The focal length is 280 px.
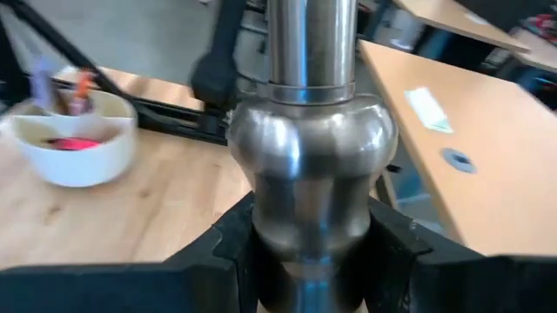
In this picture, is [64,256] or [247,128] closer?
[247,128]

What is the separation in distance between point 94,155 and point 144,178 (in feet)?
0.344

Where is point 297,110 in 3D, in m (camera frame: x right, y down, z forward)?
(0.004, -0.009, 0.059)

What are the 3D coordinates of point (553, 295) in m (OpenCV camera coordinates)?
(0.035, 0.018, 0.036)

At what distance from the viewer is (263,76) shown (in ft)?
7.346

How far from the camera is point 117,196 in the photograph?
1.454ft

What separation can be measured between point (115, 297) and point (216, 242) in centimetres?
3.0

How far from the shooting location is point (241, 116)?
2.60 inches

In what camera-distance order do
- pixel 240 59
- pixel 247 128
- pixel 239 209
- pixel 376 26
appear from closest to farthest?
pixel 247 128 < pixel 239 209 < pixel 240 59 < pixel 376 26

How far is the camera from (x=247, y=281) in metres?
0.071

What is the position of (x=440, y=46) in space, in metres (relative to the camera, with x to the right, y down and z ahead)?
(1.041, -0.690, 1.766)

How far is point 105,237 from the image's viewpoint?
1.289ft

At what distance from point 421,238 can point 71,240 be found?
455 mm

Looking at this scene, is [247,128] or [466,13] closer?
[247,128]

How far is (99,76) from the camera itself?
492mm

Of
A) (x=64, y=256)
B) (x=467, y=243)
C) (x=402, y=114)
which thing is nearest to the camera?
(x=64, y=256)

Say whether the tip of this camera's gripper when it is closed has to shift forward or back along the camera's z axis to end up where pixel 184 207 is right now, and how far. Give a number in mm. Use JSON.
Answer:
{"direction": "forward", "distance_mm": 349}

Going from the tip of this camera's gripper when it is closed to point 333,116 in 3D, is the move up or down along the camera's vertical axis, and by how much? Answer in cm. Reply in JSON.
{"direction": "up", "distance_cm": 2.7}

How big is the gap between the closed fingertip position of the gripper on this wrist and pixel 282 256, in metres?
0.041

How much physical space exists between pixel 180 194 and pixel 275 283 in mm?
432

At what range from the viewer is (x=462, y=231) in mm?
474

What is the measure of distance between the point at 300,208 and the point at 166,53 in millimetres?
2317

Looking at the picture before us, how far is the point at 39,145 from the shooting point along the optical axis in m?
0.383

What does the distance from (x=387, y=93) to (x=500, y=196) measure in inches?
14.72

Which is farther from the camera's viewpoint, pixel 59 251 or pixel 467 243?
pixel 467 243

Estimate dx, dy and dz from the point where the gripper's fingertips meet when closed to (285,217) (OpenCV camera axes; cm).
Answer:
(-0.8, -0.4, -4.4)

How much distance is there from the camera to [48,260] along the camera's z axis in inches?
14.02
